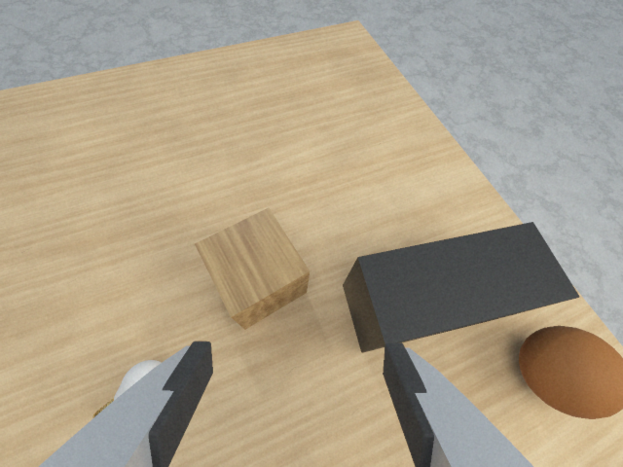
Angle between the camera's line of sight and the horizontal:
64°
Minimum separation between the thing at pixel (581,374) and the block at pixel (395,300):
0.5 inches
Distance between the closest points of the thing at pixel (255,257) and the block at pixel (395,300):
1.2 inches
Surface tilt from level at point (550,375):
65°
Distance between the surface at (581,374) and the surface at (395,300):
4.7 inches
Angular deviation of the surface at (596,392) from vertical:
55°
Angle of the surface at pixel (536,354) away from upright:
13°
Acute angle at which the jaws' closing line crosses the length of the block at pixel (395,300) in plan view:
13°
